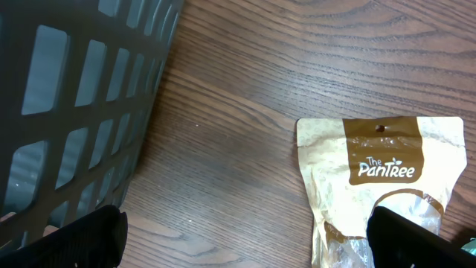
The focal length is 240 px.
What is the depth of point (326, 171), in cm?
24.2
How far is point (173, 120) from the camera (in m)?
0.24
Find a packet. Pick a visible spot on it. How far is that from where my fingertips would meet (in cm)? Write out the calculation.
Where the fingertips would meet: at (236, 220), depth ≈ 9.5 cm
Packet: at (387, 162), depth ≈ 23.1 cm
Ahead = object depth - fingertip depth = 23.1 - 9.5 = 13.6 cm
Right of the fingertips ≈ 14.5 cm
Down from the fingertips ≈ -0.7 cm
Distance = √(ahead² + right² + down²) = √(13.6² + 14.5² + (-0.7)²) = 19.9 cm
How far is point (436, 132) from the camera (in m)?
0.23
